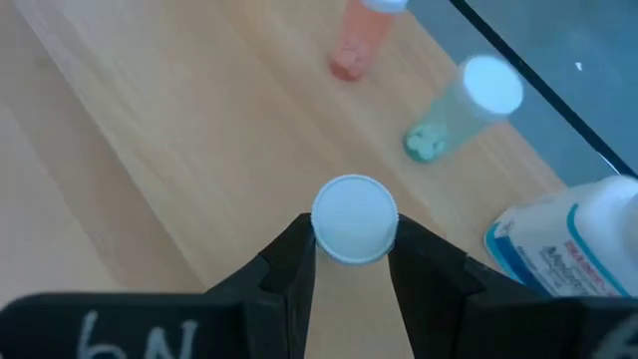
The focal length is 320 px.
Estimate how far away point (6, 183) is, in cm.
18.1
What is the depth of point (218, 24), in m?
0.187
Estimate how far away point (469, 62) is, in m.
0.128
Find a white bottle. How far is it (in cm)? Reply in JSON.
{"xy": [561, 239], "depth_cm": 12.7}
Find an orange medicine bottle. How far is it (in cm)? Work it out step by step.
Location: (353, 58)
Edge pixels: (342, 20), (381, 44)
Size in pixels = √((381 - 342)² + (44 - 20)²) = 46 px
True size ≈ 2.3 cm
Depth = focal length · true size / size in pixels = 320 · 2.3 / 46 = 16.0 cm
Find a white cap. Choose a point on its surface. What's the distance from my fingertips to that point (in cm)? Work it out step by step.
Where the fingertips would meet: at (350, 233), depth ≈ 10.9 cm
White cap: at (355, 213), depth ≈ 9.6 cm
Forward = object depth - fingertip depth = 9.6 - 10.9 = -1.3 cm
Right of the fingertips ≈ 0.0 cm
Down from the fingertips ≈ -0.8 cm
Straight-line distance = √(forward² + right² + down²) = √((-1.3)² + 0.0² + (-0.8)²) = 1.5 cm
